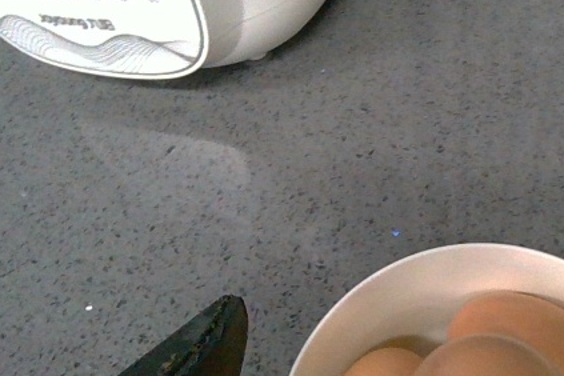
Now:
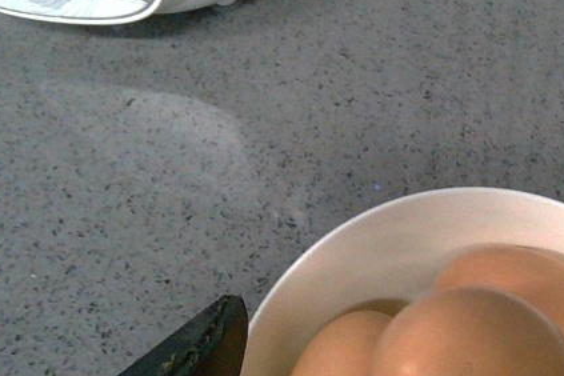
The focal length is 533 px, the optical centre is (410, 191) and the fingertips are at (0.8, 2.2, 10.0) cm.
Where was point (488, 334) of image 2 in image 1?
[501, 374]
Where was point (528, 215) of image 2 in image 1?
[531, 268]
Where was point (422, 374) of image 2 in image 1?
out of view
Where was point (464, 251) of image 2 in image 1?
[476, 297]
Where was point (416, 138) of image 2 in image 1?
[430, 188]
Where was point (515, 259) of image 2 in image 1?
[519, 305]
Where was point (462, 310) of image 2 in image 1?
[478, 354]
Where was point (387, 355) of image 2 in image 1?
out of view
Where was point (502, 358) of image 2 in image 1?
out of view
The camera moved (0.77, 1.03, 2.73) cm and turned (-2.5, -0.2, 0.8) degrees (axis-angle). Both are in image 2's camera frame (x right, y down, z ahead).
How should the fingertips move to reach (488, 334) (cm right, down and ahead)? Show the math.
Match in image 1: (501, 374)
Lens distortion: small
With the camera's turn undone = (501, 374) rotated by (2.5, 0.2, -0.8) degrees = (504, 347)
Parallax in x = 504 − 488 = 16 px
Pixels from centre = 504 − 410 = 94 px
Depth = (focal length × move right − pixels from centre × move ahead) ÷ parallax = (533 × 0.77 − 94 × 2.73) ÷ 16 = (410.41 − 256.62) ÷ 16 = 153.79 ÷ 16 = 9.6 cm
Right of the camera = (x − centre x) × depth ÷ focal length = (488 − 410) × 9.6 ÷ 533 = 1.4 cm
Down from the camera = (y − centre y) × depth ÷ focal length = (334 − 191) × 9.6 ÷ 533 = 2.6 cm
Offset = (right, down, depth) − fingertips = (1.4, 2.6, 9.6) − (0.8, 2.2, 10.0) = (0.6, 0.4, -0.4) cm
Would the fingertips close on that exact spot? yes
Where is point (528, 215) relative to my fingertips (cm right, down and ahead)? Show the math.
Match in image 1: (531, 268)
Lens distortion: small
With the camera's turn undone = (531, 268) rotated by (2.5, 0.2, -0.8) degrees = (533, 243)
Parallax in y = 243 − 215 = 28 px
Pixels from centre = 243 − 191 = 52 px
Depth = (focal length × move down − pixels from centre × move ahead) ÷ parallax = (533 × 1.03 − 52 × 2.73) ÷ 28 = (548.99 − 141.96) ÷ 28 = 407.03 ÷ 28 = 14.5 cm
Right of the camera = (x − centre x) × depth ÷ focal length = (528 − 410) × 14.5 ÷ 533 = 3.2 cm
Down from the camera = (y − centre y) × depth ÷ focal length = (215 − 191) × 14.5 ÷ 533 = 0.7 cm
Offset = (right, down, depth) − fingertips = (3.2, 0.7, 14.5) − (0.8, 2.2, 10.0) = (2.4, -1.5, 4.5) cm
Would the fingertips close on that exact spot? no
